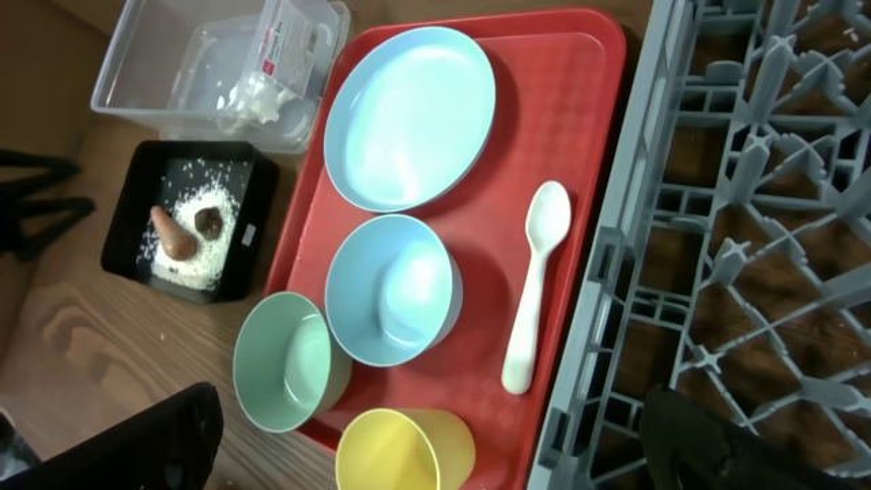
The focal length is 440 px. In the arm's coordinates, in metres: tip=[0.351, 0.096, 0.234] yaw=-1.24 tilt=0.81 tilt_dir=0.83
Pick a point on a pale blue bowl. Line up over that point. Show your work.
Pale blue bowl: at (395, 283)
Going straight down, the gripper lands at: (561, 380)
Gap right in the picture ≈ -0.158 m
Gap up in the picture ≈ 0.075 m
Picture right, in the arm's axes = (cos(yaw), sin(yaw)) = (cos(-1.24), sin(-1.24)) = (0.325, -0.946)
Picture up, in the arm's axes = (-sin(yaw), cos(yaw)) = (0.946, 0.325)
Move = gap right × picture right + gap up × picture up = -0.158 × (0.325, -0.946) + 0.075 × (0.946, 0.325) = (0.020, 0.174) m
Goal = tip + move = (0.351, 0.096) + (0.020, 0.174) = (0.371, 0.270) m
Length of the move = √(0.020² + 0.174²) = 0.175 m
Lined up already (within 0.02 m)? 0.175 ≥ 0.02, so no
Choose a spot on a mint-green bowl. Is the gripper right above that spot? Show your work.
Mint-green bowl: at (291, 362)
Going straight down, the gripper lands at: (561, 380)
Gap right in the picture ≈ -0.274 m
Gap up in the picture ≈ 0.006 m
Picture right, in the arm's axes = (cos(yaw), sin(yaw)) = (cos(-1.24), sin(-1.24)) = (0.325, -0.946)
Picture up, in the arm's axes = (-sin(yaw), cos(yaw)) = (0.946, 0.325)
Move = gap right × picture right + gap up × picture up = -0.274 × (0.325, -0.946) + 0.006 × (0.946, 0.325) = (-0.083, 0.261) m
Goal = tip + move = (0.351, 0.096) + (-0.083, 0.261) = (0.268, 0.357) m
Length of the move = √((-0.083)² + 0.261²) = 0.274 m
Lined up (within 0.02 m)? 0.274 ≥ 0.02, so no
